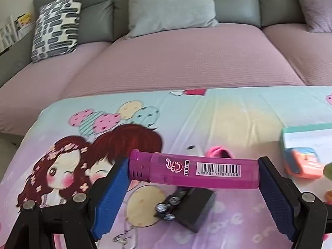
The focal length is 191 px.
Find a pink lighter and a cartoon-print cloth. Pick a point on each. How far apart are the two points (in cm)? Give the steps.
Pink lighter: pixel (192, 170), depth ≈ 10.4 cm
Cartoon-print cloth: pixel (217, 246), depth ≈ 18.6 cm
Gap across the image ≈ 13.5 cm
Depth gap = 18.6 − 10.4 = 8.2 cm
Total distance = √(gap across the image² + depth gap²) = √(13.5² + 8.2²) = 15.8 cm
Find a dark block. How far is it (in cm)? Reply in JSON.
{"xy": [197, 207], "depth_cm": 19.7}
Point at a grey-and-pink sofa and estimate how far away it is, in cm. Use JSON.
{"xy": [192, 60], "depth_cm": 53.9}
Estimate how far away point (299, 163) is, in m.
0.20
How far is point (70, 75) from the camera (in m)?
0.64
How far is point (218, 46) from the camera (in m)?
0.59
